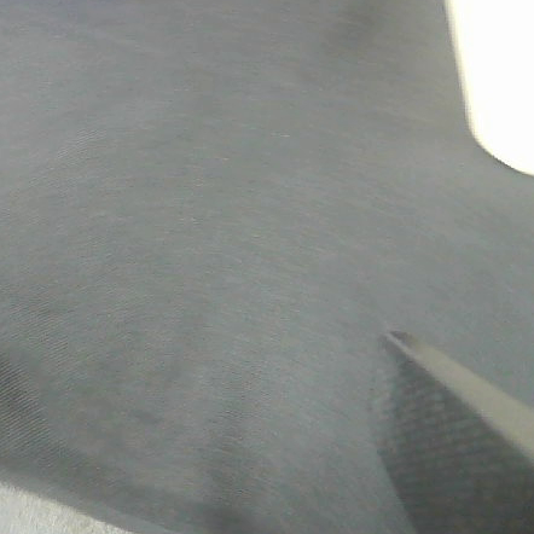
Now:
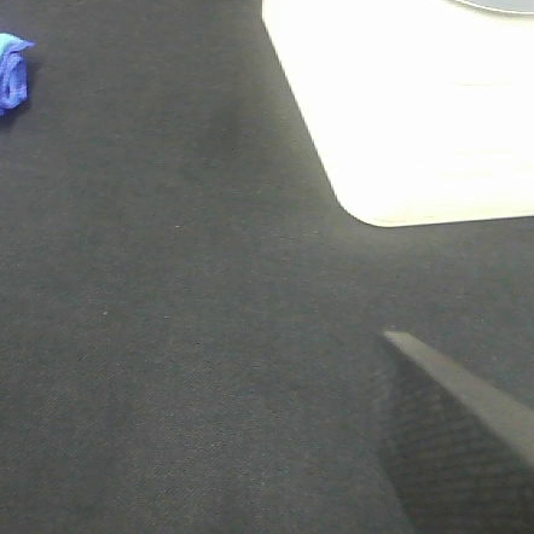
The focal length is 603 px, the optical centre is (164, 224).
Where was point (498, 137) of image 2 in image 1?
out of view
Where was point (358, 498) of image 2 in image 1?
hidden
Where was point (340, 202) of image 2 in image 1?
[479, 136]
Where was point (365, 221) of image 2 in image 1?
[506, 163]
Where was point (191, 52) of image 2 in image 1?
out of view
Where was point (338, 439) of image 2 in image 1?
hidden
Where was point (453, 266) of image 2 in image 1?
out of view
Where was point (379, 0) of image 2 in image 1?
out of view
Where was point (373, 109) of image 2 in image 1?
out of view
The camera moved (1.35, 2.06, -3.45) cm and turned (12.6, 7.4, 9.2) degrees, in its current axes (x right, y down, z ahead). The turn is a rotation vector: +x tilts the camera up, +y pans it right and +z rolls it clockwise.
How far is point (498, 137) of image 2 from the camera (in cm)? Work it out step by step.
Match in image 1: out of view, so can't triangulate
Estimated depth ~ 33.0 cm
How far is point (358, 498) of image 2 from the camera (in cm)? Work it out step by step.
Match in image 1: hidden, so can't triangulate
Estimated depth ~ 32.5 cm
